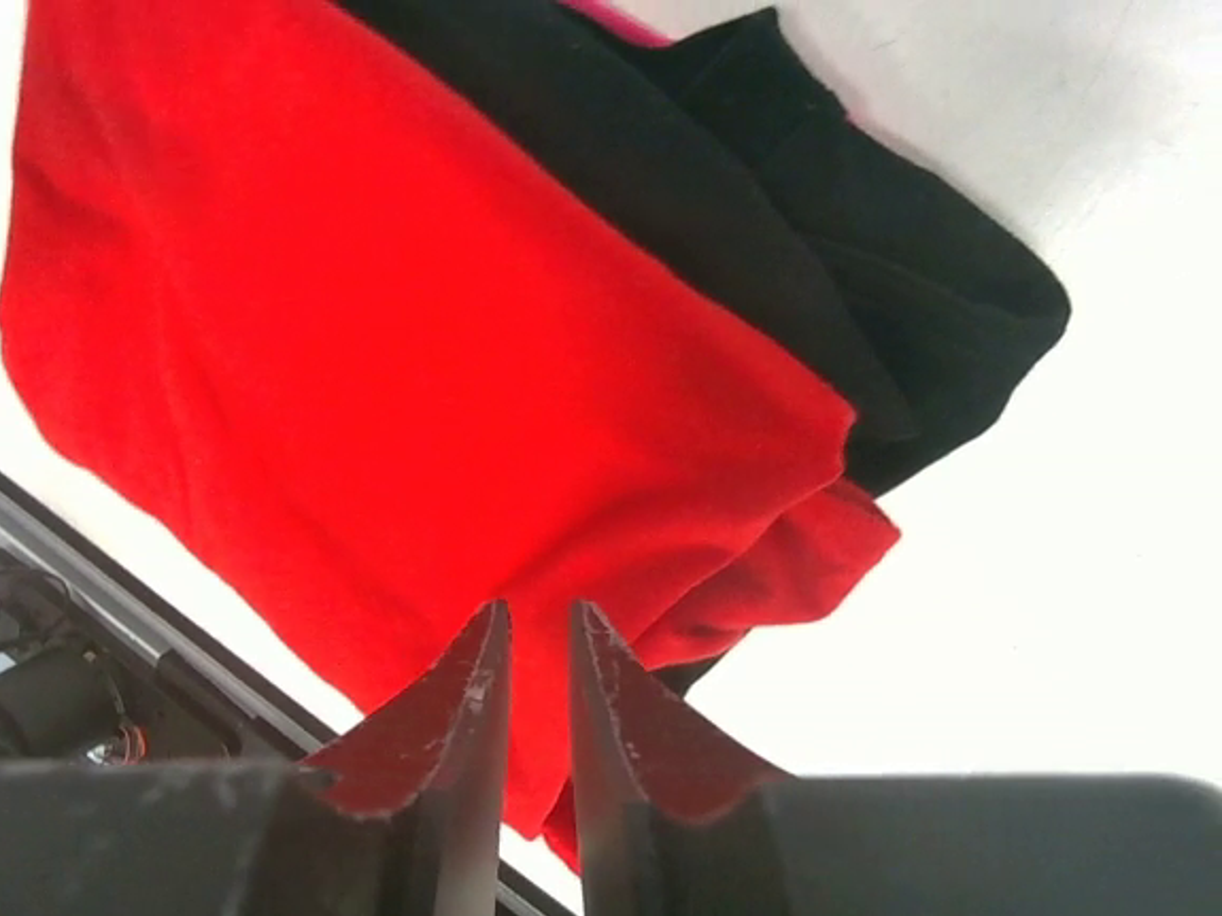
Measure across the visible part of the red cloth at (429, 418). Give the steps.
Physical size ≈ 22.8 cm
Endpoints: (22, 99), (722, 647)
Apparent size = √((722 − 22)² + (647 − 99)²) = 889 px
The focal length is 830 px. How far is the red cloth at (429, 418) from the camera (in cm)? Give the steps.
Distance from the camera = focal length × physical size / apparent size = 830 × 22.8 / 889 = 21.3 cm
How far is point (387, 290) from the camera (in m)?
0.197
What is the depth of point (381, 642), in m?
0.235
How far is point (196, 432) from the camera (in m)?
0.234
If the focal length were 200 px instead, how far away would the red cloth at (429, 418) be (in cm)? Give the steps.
Distance from the camera = focal length × physical size / apparent size = 200 × 22.8 / 889 = 5.1 cm
